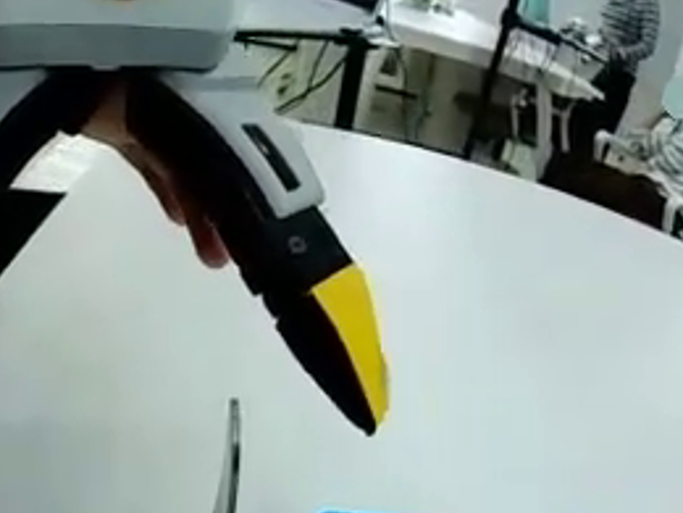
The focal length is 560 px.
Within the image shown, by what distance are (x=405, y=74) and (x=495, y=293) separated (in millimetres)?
3107

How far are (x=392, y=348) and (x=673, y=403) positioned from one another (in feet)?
0.87

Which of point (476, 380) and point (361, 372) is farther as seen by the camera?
point (476, 380)

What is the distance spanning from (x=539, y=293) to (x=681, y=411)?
0.17 m

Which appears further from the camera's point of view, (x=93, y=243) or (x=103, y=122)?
(x=93, y=243)

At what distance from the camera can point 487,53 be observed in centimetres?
199.8

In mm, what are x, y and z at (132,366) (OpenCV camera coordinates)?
(-117, 61, 293)

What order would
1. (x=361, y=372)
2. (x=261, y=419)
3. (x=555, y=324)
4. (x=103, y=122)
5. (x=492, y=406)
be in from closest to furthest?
(x=361, y=372)
(x=103, y=122)
(x=261, y=419)
(x=492, y=406)
(x=555, y=324)

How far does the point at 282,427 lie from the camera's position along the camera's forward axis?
0.28 m

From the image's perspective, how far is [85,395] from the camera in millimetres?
266

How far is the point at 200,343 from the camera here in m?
0.32

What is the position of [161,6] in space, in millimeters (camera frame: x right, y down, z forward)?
(-45, -72, 138)

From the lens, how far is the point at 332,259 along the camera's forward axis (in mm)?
169

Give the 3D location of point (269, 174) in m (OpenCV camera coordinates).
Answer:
(-0.022, -0.025, 0.170)

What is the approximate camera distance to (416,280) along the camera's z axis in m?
0.44

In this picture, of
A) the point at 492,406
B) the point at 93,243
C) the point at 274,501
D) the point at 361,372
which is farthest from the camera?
the point at 93,243

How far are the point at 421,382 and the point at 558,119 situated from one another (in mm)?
2252

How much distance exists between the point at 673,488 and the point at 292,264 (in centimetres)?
34.1

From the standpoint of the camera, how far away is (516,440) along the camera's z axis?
0.32 m

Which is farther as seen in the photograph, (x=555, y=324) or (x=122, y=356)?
(x=555, y=324)

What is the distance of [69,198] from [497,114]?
2.28 metres

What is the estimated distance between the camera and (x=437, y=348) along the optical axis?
37.7 centimetres

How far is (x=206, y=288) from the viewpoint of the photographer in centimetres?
36.8
